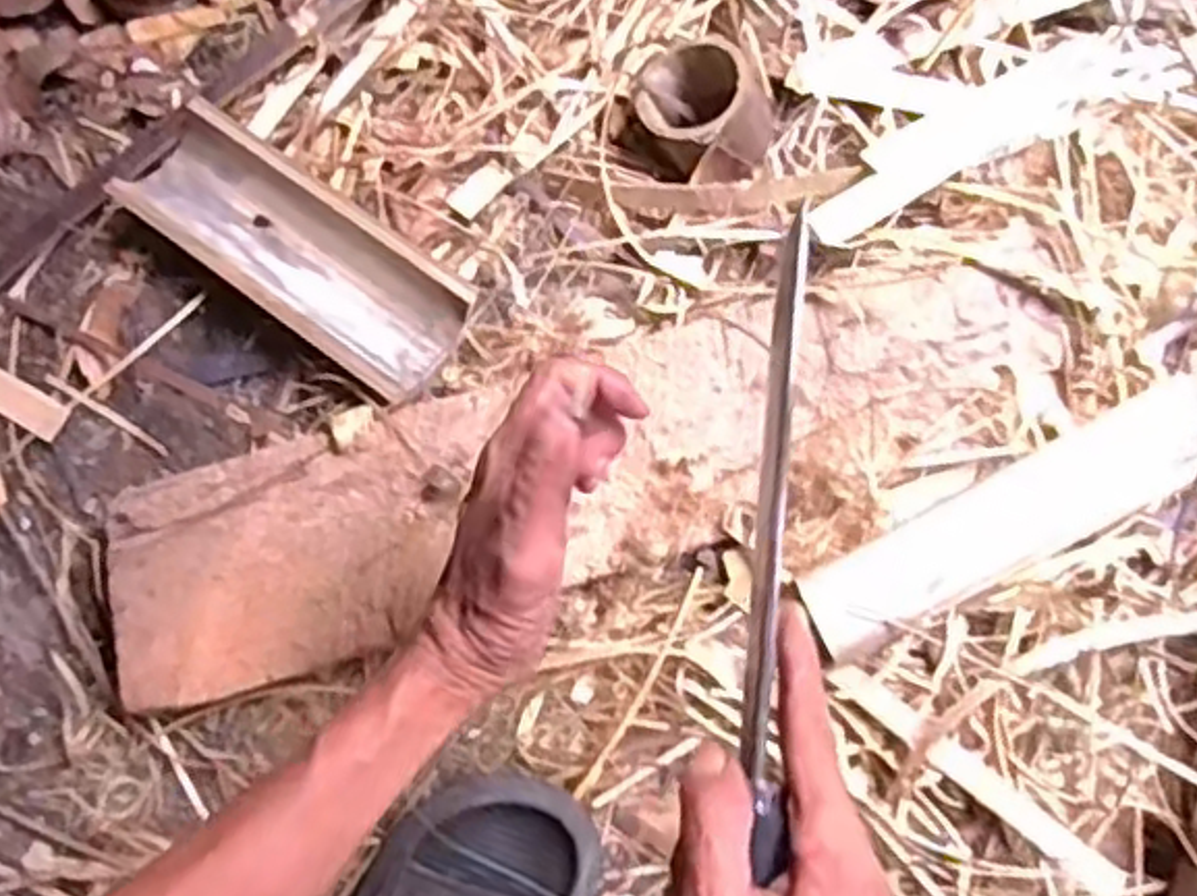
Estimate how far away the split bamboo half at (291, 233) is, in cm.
70.2
